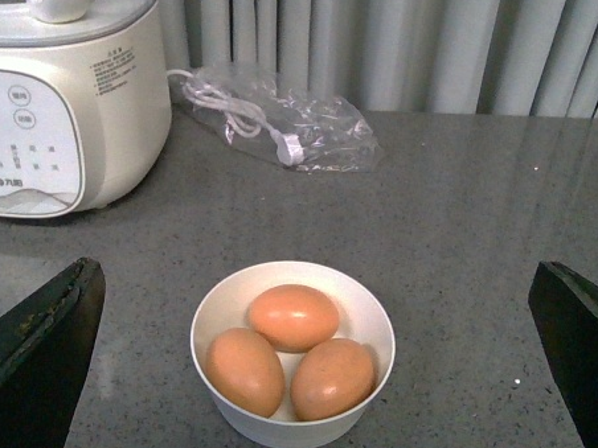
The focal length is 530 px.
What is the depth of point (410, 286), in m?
0.406
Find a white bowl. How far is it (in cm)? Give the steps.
Position in the image: (365, 323)
Endpoints: (222, 281), (359, 417)
Span in the image = sqrt((359 - 222)^2 + (417 - 281)^2) = 193 px
Physical span: about 11.6 cm
Depth = focal length * physical span / span in the image = 530 * 11.6 / 193 = 31.9 cm
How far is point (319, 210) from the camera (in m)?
0.490
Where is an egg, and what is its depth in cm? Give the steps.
Position in the image: (334, 381)
Endpoints: (289, 390), (373, 365)
Span in the image = sqrt((373 - 289)^2 + (390 - 365)^2) = 88 px
Physical span: about 4.9 cm
Depth = focal length * physical span / span in the image = 530 * 4.9 / 88 = 29.5 cm
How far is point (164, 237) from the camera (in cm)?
45.4
